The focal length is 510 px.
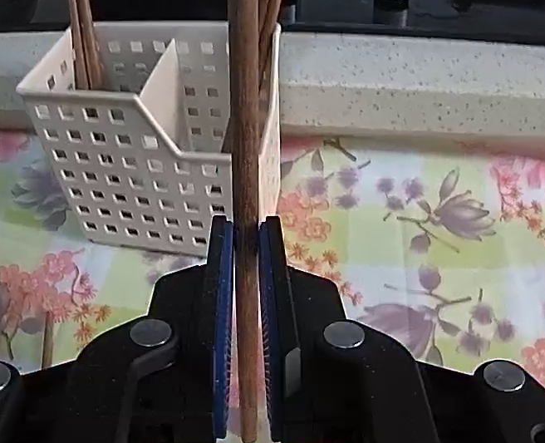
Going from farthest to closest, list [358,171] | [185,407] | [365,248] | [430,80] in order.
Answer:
[358,171], [365,248], [430,80], [185,407]

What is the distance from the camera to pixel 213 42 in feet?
1.035

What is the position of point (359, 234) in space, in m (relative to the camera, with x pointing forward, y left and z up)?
(0.382, -0.065, -0.011)

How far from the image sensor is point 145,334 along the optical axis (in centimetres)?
8.2

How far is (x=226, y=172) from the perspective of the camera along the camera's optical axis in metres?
0.294

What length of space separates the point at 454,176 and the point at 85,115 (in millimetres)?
286

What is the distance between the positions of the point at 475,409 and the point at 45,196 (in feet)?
1.364

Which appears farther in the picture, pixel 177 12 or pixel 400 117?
pixel 177 12

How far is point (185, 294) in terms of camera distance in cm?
9.6

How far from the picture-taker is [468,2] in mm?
420

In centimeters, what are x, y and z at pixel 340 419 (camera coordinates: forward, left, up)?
(7.7, -1.1, -3.2)

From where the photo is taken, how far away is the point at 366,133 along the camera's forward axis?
0.406 m

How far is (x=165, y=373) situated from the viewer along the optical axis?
0.080 meters

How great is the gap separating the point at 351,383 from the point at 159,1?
0.445 meters

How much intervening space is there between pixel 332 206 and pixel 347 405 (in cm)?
32.7

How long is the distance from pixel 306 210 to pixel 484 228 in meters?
0.141

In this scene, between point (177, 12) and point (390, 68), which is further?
point (177, 12)

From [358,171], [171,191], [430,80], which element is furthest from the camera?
[358,171]

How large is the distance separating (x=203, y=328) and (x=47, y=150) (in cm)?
26.3

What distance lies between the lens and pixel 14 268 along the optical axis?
1.201ft

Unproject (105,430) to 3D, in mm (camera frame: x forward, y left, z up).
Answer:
(63, 22, -30)

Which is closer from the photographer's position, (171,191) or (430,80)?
(171,191)

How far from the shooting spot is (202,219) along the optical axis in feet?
1.091
